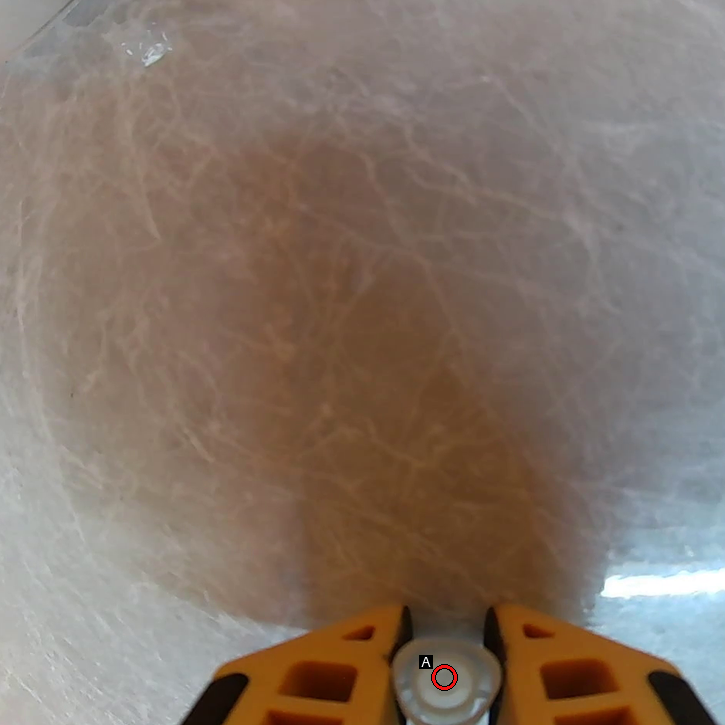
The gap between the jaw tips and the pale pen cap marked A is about 3 cm.
